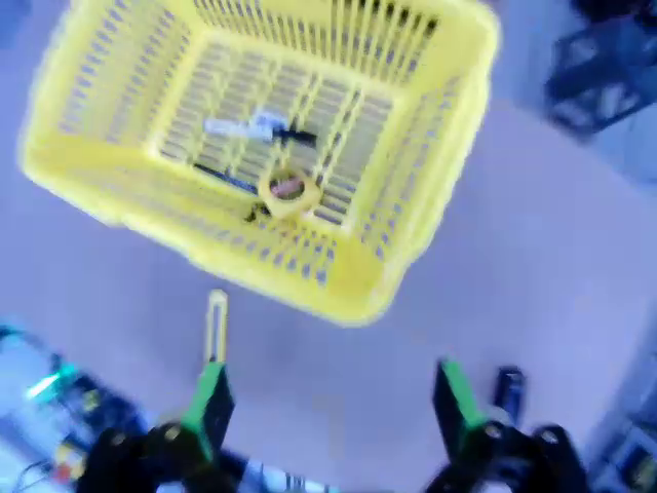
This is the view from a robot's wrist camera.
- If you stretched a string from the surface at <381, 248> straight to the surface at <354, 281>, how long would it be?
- Straight line: 33 millimeters.
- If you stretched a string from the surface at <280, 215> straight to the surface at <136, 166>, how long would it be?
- Straight line: 186 millimeters.
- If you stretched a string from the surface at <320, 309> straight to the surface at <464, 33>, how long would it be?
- Straight line: 232 millimeters.
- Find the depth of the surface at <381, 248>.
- Approximately 284 millimeters.
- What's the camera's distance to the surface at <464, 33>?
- The camera is 235 millimeters from the surface at <464, 33>.
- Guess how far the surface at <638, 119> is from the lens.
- Looks like 1199 millimeters.
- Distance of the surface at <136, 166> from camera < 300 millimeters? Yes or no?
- no
